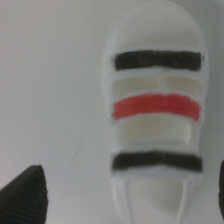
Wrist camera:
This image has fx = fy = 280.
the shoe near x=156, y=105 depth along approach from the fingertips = 0.8cm
